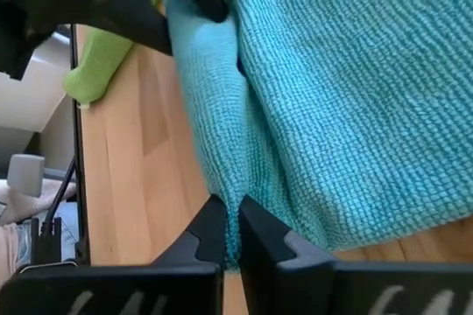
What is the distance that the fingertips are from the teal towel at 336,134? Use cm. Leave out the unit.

4.8

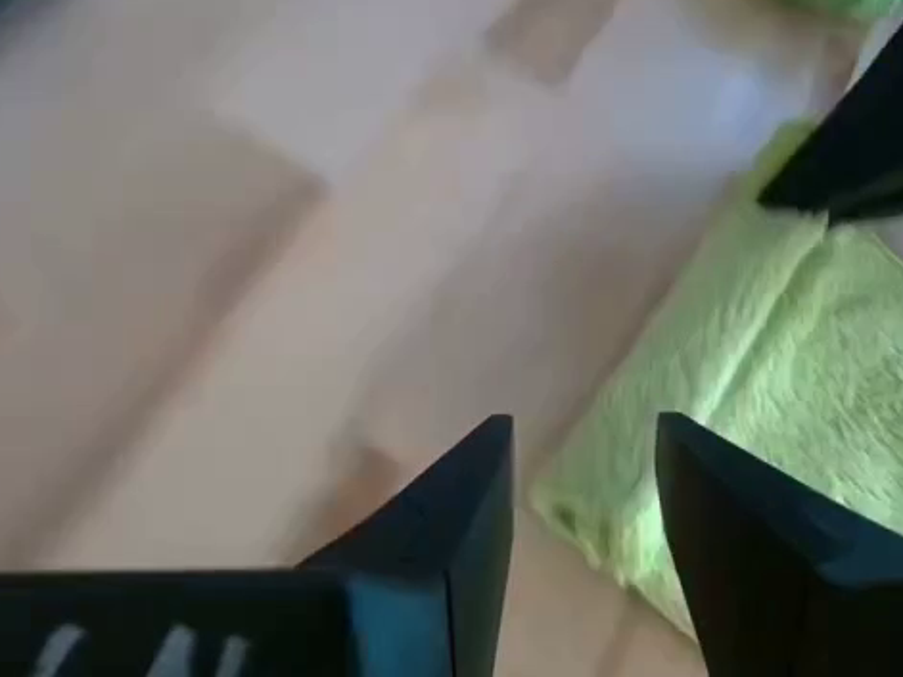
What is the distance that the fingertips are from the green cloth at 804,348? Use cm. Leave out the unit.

13.1

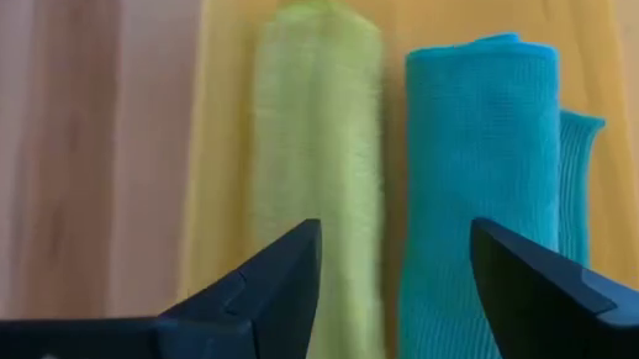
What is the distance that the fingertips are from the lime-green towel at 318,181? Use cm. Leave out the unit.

4.3

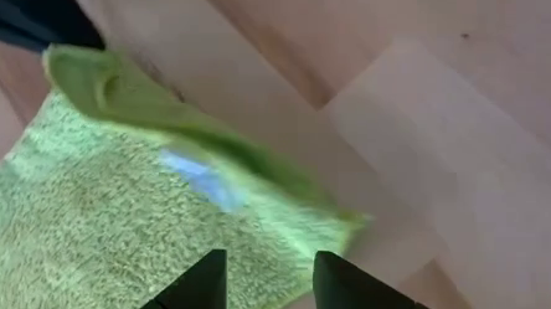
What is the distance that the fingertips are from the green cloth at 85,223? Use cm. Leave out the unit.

11.7

